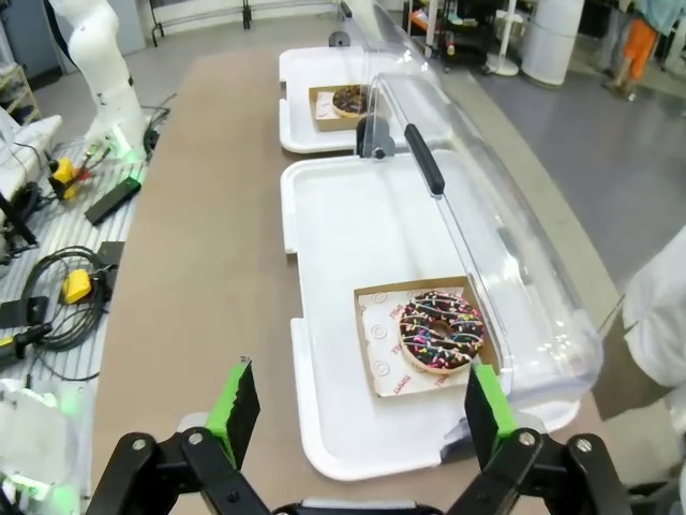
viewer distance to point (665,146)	8 ft.
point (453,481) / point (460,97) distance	9 ft.
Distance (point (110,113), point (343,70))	2 ft.
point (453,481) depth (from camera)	1 ft.
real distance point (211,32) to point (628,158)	13 ft.
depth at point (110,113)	3 ft.
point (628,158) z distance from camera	7 ft.
